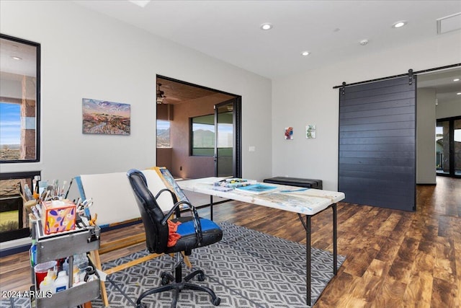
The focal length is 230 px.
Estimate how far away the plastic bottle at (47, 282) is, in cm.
130.3
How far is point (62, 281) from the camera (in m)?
1.320
